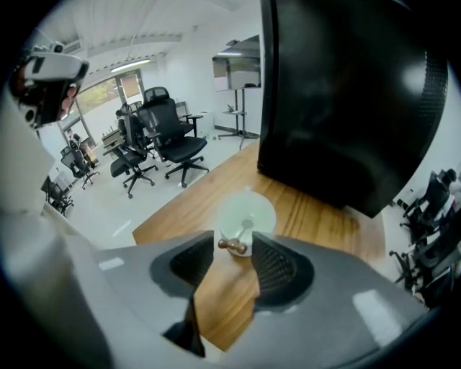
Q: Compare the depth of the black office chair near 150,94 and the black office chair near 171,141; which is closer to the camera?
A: The black office chair near 150,94
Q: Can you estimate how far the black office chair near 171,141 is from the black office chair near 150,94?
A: ~63 cm
